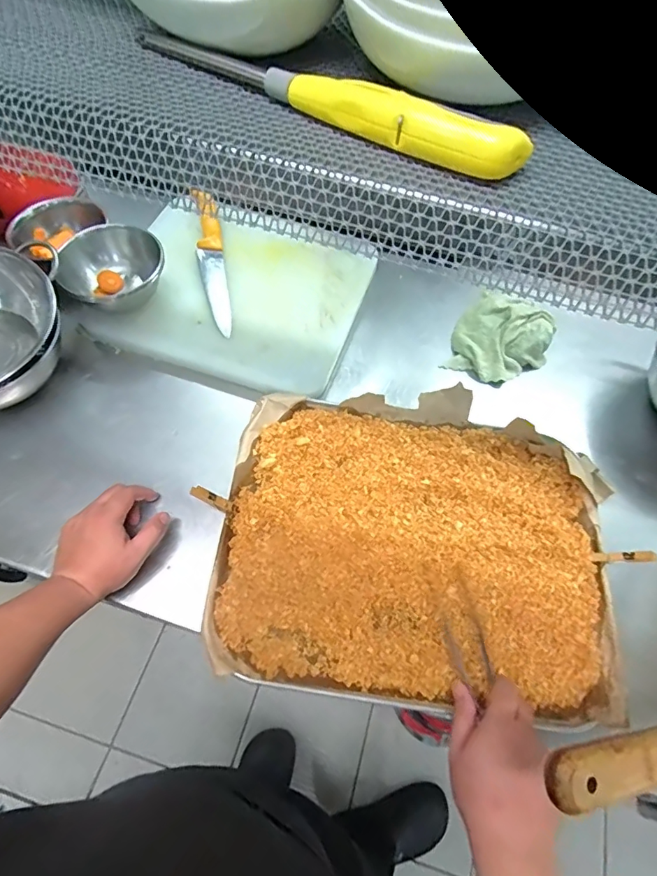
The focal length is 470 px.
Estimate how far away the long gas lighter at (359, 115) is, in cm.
28.4
